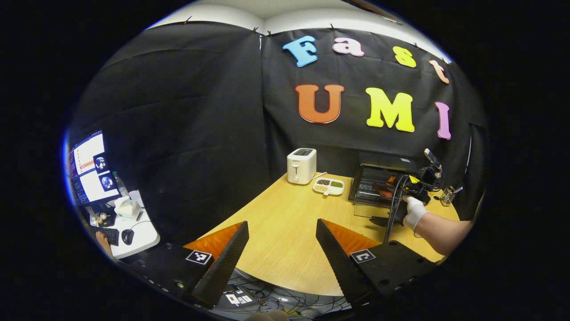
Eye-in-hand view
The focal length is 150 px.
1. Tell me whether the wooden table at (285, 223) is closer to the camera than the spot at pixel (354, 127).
Yes
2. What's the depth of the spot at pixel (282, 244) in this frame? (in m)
It's 0.355 m away.
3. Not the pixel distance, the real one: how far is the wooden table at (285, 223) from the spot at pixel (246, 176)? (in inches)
22.2 in or so.
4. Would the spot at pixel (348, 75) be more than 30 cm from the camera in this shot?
Yes
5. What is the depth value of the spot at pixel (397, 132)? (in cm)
It's about 63.9 cm away.
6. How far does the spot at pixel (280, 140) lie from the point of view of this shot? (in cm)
About 101.0 cm.
